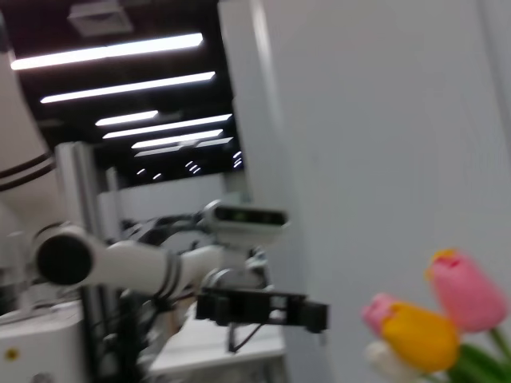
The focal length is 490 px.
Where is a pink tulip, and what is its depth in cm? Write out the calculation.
Position in the image: (469, 297)
Edges: (444, 308), (484, 274)
Size in pixels = √((484 - 444)² + (308 - 274)²) = 52 px
Actual size ≈ 3.1 cm
Depth = focal length · actual size / size in pixels = 490 · 3.1 / 52 = 29.2 cm
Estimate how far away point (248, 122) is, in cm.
143.7
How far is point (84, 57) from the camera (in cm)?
552.9
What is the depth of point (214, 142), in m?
6.476
